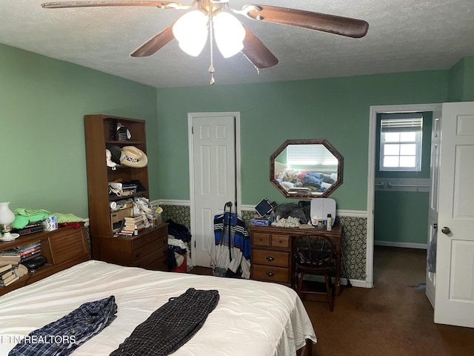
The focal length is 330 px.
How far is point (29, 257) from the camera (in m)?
2.562
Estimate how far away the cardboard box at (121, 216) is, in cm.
337.5
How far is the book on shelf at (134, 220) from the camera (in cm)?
339.6
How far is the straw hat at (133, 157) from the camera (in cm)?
351.4
